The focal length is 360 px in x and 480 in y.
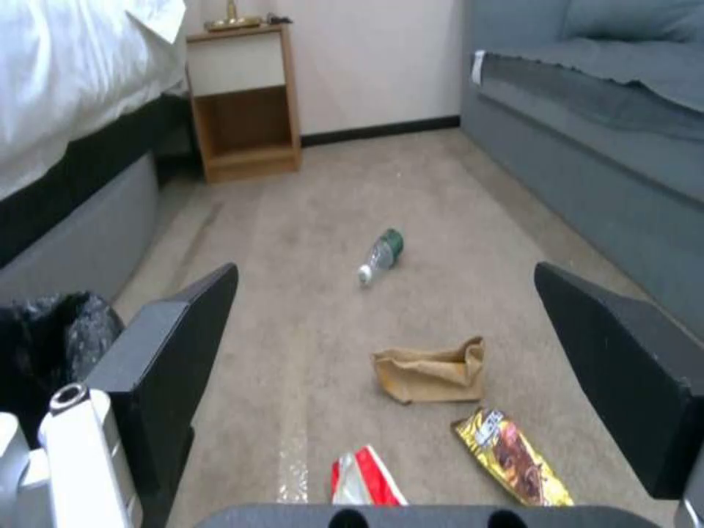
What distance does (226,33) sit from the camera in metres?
1.332

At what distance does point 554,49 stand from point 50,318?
1.387 m

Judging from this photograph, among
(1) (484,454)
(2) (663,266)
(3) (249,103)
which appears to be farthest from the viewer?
(3) (249,103)

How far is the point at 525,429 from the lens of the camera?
52.8 cm

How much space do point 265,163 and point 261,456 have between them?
1163mm

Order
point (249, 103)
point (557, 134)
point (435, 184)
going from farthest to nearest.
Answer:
1. point (249, 103)
2. point (435, 184)
3. point (557, 134)

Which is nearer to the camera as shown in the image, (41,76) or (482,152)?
(41,76)

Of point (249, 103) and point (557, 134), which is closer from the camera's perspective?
point (557, 134)

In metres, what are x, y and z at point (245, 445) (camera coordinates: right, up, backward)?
(-0.168, -0.208, -0.551)

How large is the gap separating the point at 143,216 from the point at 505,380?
42.05 inches

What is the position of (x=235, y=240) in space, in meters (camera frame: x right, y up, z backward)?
(-0.367, 0.060, -1.104)

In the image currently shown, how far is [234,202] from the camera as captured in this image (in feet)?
4.409

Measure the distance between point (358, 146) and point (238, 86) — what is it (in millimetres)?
596

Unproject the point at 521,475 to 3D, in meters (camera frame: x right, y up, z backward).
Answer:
(0.217, -0.204, -0.461)

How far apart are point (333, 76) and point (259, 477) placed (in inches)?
59.82

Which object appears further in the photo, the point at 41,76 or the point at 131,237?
the point at 131,237

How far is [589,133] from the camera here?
0.824 meters

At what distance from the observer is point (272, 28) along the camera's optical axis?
133.7 cm

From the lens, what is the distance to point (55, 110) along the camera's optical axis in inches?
27.64

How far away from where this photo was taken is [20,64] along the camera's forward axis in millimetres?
638

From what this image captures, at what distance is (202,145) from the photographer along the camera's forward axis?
1.470m

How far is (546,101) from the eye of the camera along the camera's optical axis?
98.3cm

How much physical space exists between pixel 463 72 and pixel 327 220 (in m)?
1.009
